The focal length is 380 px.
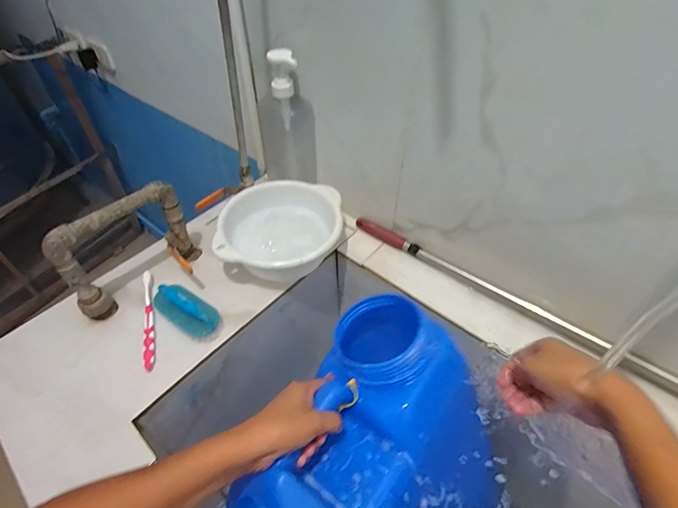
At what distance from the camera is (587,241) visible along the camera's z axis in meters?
0.472

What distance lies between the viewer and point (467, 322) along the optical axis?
58.9 cm

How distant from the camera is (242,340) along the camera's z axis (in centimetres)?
58.5

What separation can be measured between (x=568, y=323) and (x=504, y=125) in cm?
26.3

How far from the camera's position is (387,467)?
1.351 feet

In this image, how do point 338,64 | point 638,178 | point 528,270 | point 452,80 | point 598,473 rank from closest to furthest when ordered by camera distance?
point 598,473 < point 638,178 < point 452,80 < point 528,270 < point 338,64

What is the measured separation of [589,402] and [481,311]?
0.257 metres

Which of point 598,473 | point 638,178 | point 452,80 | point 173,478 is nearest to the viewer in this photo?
point 173,478

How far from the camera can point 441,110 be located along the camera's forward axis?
0.515 metres

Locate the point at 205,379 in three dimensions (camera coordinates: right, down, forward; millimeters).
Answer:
(-201, 189, 555)

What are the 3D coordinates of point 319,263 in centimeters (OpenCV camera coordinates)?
(-3.7, 1.6, 65.0)

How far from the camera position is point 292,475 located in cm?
36.7

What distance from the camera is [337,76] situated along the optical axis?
62.1 cm

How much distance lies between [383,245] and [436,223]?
10.8cm

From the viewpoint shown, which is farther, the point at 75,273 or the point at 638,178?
the point at 75,273

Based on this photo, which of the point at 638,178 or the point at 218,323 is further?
the point at 218,323

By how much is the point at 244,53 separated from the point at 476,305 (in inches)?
23.35

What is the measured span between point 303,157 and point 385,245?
0.720 feet

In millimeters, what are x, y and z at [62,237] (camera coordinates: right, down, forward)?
(-361, -21, 465)

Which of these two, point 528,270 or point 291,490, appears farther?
point 528,270

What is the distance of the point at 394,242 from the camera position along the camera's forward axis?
2.227ft

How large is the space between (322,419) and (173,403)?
26.3cm

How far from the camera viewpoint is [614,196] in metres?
0.435
